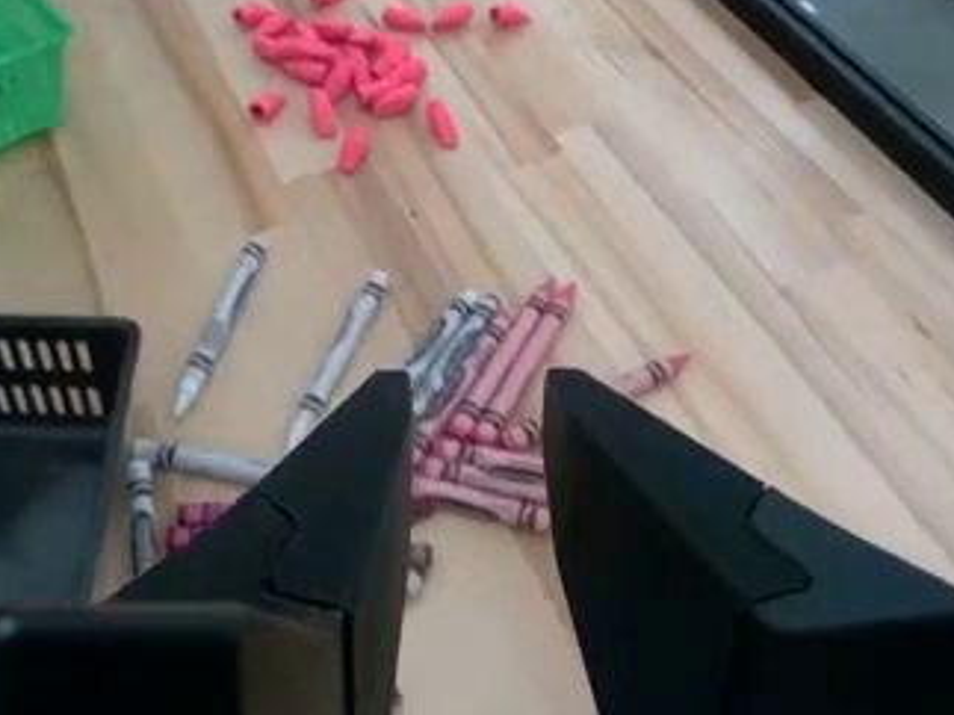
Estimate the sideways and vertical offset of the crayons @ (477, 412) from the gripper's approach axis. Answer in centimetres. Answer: 1.9 centimetres right / 13.8 centimetres down
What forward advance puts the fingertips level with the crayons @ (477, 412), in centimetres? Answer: approximately 23.1 centimetres
